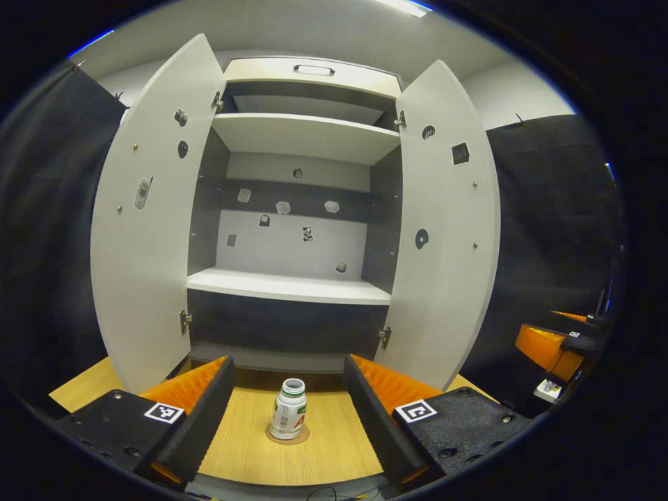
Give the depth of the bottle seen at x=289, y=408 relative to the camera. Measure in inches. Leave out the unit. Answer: 10.1
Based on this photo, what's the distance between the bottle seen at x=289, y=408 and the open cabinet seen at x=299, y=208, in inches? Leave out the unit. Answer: 24.7
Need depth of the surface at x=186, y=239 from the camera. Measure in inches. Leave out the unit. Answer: 14.4
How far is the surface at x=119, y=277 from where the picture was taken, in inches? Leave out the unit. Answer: 6.9
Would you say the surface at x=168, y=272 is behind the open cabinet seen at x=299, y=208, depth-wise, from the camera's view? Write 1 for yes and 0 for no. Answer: 0
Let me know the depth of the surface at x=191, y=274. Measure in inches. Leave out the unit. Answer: 17.8
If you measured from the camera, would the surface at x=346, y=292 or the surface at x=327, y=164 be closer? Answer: surface at x=346, y=292
